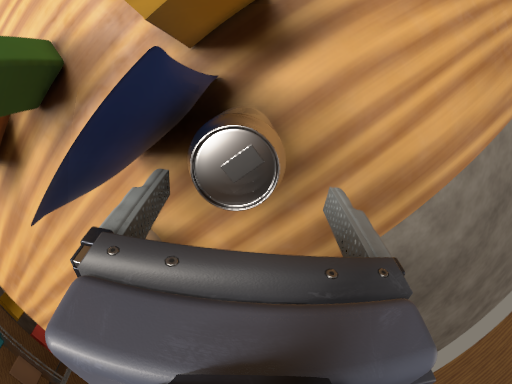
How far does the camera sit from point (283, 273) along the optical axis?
70 mm

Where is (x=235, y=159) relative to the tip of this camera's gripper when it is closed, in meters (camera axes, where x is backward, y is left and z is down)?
(0.018, 0.008, -0.019)

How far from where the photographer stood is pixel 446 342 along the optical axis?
6.810ft

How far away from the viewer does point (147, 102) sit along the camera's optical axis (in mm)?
108

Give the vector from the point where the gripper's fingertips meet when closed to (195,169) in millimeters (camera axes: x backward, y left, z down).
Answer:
(14, 34, -13)

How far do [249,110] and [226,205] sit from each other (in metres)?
0.082

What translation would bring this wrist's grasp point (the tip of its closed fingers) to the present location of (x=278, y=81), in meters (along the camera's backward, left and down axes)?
(-0.079, -0.029, -0.120)

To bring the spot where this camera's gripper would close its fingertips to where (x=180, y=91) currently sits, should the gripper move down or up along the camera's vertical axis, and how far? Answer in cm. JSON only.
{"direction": "up", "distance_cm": 6.1}

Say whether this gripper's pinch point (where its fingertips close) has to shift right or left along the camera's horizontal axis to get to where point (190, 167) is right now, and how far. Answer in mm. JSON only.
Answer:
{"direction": "left", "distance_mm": 36}

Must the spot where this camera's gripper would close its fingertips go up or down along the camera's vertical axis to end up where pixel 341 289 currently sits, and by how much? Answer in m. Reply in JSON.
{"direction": "down", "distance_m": 0.031}

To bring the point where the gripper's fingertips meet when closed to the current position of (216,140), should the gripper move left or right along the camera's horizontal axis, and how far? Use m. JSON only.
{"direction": "left", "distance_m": 0.019}

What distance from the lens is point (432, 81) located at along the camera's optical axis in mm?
234

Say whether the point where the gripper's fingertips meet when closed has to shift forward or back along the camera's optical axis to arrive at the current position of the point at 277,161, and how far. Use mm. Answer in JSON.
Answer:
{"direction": "back", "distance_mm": 19}

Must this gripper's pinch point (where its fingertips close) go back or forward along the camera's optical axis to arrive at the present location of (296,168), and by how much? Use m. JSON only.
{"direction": "forward", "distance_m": 0.119}

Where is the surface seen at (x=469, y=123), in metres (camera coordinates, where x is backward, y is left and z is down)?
(-0.252, -0.326, -0.105)

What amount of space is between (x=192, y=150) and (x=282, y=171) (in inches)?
2.39

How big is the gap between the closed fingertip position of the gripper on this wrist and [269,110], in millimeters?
129

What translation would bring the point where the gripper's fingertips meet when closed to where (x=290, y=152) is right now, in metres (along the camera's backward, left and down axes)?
(-0.111, -0.045, -0.045)

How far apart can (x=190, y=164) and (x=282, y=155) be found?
0.059 metres

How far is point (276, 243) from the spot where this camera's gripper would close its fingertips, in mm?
179
